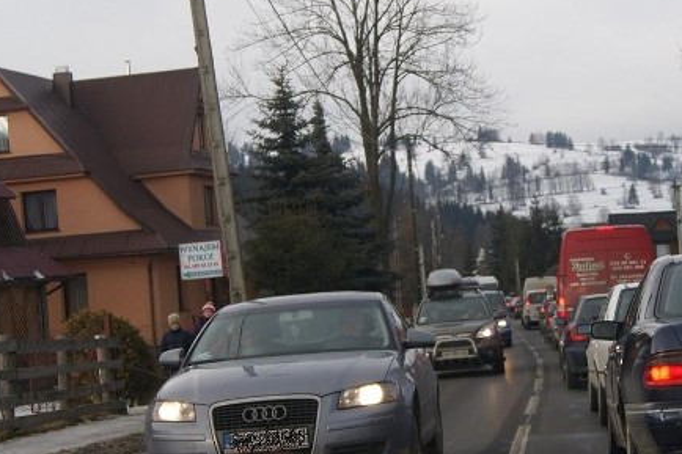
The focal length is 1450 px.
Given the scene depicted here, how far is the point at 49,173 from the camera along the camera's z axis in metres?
49.9

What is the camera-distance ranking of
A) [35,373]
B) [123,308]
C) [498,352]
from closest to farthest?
[35,373]
[498,352]
[123,308]

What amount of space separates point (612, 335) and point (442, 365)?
18.0 metres

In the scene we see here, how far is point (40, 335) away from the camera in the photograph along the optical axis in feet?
140

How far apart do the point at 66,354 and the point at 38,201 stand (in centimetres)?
3007

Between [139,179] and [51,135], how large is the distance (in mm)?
4158

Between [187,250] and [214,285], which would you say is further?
[214,285]

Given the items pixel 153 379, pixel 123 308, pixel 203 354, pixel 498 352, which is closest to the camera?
pixel 203 354

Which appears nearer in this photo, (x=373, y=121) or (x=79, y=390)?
(x=79, y=390)

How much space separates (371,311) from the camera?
12.3 meters

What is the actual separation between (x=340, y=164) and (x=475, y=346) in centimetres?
2588

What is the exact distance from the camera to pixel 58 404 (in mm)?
20521

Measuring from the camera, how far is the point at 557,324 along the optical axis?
31.9 meters

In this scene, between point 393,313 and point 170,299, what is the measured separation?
38218 mm

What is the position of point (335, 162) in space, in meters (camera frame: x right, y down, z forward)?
(-0.20, -2.36, 53.42)

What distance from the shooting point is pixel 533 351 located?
133 ft

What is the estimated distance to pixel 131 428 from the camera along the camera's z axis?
741 inches

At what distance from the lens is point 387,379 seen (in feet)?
34.9

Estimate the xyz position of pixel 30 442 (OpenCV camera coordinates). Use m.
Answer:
(-3.63, 2.52, 17.06)

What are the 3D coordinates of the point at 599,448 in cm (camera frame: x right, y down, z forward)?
(240, 206, 1340)

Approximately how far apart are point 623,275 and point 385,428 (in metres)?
22.9

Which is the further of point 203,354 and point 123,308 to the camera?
point 123,308

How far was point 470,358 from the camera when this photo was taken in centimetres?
2848
